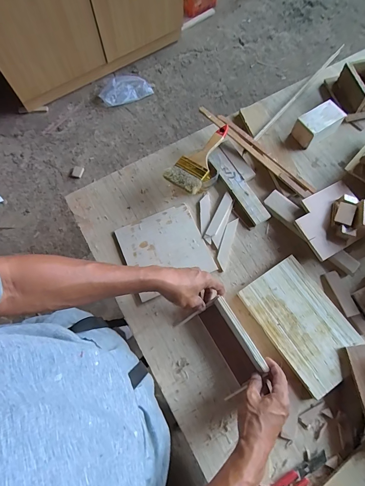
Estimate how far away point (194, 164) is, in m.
0.623
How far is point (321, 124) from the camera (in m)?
0.668
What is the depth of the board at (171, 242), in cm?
61.7
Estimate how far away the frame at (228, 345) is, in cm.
53.8
